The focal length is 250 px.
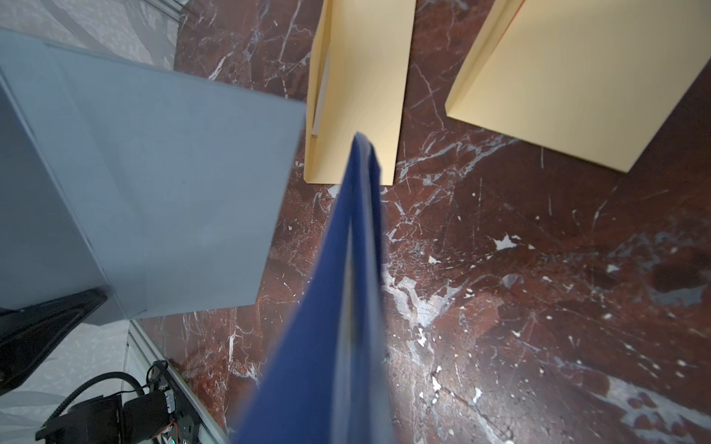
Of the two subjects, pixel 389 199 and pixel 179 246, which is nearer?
pixel 179 246

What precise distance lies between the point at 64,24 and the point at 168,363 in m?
0.670

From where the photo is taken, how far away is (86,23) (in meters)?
0.525

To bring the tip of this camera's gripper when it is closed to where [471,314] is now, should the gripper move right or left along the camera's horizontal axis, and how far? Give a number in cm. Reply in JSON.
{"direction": "right", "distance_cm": 8.8}

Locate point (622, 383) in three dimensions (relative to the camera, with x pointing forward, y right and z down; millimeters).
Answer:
(133, 147, 80)

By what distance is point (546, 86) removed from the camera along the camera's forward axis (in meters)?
0.160

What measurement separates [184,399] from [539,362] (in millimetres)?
518

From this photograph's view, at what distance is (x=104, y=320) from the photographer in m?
0.209

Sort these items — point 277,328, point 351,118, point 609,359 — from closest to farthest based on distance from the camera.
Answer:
point 609,359 → point 351,118 → point 277,328

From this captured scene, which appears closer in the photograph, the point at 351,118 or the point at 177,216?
the point at 177,216

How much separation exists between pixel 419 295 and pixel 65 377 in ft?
2.787

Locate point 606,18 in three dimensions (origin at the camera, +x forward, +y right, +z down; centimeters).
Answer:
(14.5, 15.1, -11.2)

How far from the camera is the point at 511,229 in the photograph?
0.550ft

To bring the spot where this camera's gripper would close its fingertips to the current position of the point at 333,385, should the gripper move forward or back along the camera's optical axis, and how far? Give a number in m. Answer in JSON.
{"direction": "back", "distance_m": 0.018}

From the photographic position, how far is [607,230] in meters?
0.141

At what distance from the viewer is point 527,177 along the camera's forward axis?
164 mm

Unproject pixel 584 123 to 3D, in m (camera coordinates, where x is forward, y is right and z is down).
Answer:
(0.148, 0.140, -0.056)

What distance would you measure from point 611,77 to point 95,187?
28.2cm

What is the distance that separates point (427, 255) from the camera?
20.0cm

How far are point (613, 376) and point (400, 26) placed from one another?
279 millimetres

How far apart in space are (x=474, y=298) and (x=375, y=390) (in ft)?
0.441

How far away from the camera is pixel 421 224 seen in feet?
0.673

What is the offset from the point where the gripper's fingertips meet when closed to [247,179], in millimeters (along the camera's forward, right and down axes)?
(46, -57, -74)

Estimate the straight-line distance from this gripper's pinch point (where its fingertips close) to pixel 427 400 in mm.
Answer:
138

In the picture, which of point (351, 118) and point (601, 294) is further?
point (351, 118)

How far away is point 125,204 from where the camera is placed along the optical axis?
5.27 inches

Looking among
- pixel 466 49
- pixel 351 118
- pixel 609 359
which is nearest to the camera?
pixel 609 359
